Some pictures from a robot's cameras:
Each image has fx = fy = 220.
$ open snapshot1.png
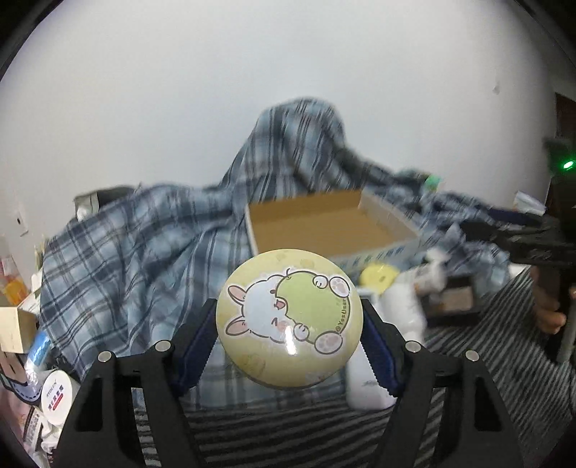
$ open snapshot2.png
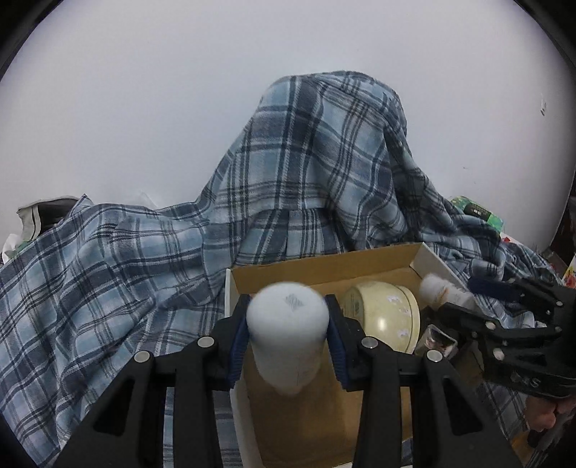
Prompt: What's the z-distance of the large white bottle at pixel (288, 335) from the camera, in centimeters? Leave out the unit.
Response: 9.0

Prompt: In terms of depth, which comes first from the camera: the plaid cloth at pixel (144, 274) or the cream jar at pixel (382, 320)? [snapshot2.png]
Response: cream jar

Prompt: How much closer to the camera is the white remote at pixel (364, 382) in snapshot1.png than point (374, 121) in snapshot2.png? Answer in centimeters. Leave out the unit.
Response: 3.0

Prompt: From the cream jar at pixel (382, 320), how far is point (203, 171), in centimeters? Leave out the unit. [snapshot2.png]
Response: 30.2

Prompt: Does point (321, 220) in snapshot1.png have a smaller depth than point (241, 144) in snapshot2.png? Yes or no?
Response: no

